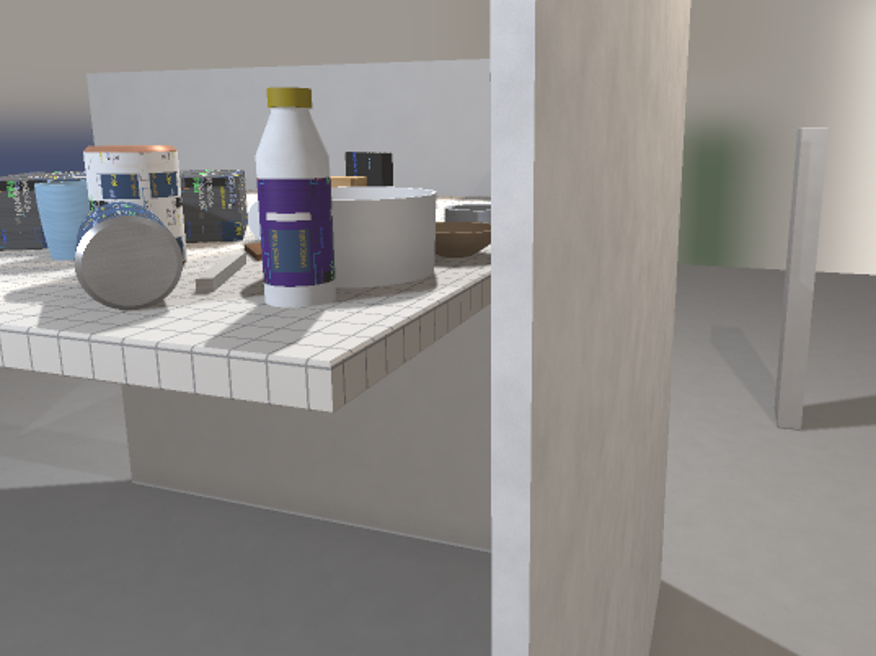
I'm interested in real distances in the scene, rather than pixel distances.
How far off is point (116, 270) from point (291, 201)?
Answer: 125 millimeters
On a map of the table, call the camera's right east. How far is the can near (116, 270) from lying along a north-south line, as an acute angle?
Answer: 25 degrees
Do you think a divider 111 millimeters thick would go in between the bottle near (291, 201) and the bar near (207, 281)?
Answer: No
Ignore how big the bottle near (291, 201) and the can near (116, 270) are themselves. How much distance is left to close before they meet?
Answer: 54 millimeters
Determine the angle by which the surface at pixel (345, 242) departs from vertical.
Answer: 3 degrees
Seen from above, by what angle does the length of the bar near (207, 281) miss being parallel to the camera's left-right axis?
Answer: 86 degrees
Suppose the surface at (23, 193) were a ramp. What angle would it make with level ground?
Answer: 90 degrees
